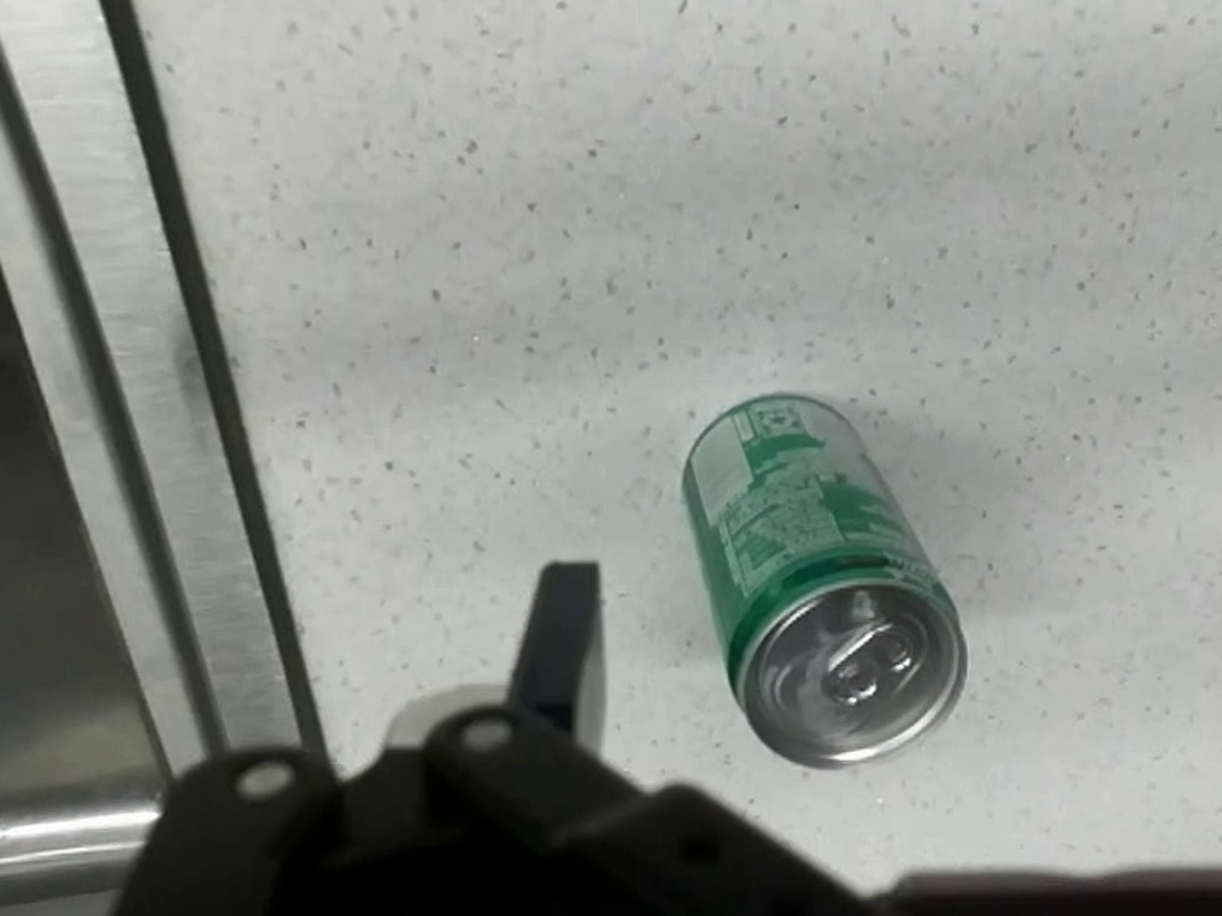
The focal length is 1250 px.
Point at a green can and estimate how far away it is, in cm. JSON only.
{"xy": [840, 633], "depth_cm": 28.5}
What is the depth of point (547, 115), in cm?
32.2
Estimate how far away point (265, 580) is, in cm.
36.8
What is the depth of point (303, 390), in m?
0.346
